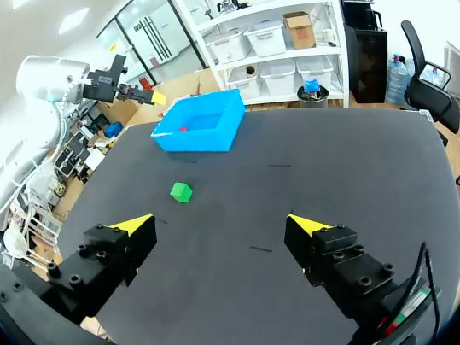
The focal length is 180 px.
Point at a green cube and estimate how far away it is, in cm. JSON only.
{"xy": [180, 192], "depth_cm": 34.7}
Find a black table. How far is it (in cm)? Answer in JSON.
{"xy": [323, 178], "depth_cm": 28.1}
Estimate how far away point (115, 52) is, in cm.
344.0
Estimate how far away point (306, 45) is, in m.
1.066
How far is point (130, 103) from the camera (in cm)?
307.1
